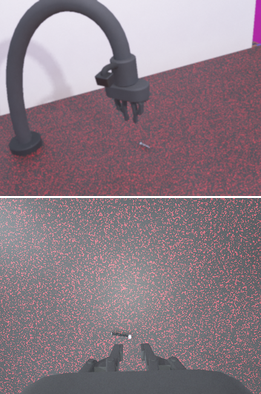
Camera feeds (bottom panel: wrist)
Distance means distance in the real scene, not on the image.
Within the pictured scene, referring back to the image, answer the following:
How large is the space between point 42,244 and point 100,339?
0.168 meters

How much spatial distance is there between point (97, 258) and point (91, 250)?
0.049 ft

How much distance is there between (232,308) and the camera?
0.227 metres

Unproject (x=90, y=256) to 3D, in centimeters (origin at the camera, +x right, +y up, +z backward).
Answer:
(-5.9, 5.9, -22.1)

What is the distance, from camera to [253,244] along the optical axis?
0.215 meters

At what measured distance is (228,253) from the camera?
21.7cm

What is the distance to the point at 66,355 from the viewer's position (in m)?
0.242

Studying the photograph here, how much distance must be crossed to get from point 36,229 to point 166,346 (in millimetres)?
266

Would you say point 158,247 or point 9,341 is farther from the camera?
point 9,341

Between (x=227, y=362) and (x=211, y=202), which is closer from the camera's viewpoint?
(x=211, y=202)

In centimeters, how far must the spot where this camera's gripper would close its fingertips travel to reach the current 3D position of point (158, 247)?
14.8

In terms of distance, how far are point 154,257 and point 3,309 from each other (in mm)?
249

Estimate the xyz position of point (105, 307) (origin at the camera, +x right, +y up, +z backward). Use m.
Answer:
(-0.039, -0.018, -0.231)

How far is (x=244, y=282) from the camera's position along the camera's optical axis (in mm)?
222

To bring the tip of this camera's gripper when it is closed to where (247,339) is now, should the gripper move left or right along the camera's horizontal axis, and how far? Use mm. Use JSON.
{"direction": "right", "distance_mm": 182}

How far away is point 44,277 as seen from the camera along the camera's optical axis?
0.742 ft

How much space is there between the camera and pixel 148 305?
22.9 cm

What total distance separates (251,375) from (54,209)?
0.400 meters

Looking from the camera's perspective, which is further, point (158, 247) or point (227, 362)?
point (227, 362)

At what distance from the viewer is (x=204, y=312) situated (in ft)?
0.751

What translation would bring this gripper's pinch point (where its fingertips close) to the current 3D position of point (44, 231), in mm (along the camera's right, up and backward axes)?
(-127, 145, -75)

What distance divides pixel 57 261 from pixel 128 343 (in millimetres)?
167

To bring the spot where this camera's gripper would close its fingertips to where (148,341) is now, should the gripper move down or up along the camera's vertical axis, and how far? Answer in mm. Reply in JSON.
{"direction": "down", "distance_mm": 23}

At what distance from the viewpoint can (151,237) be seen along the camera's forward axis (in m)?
0.216

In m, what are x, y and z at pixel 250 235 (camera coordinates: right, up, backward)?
(0.172, 0.087, -0.213)
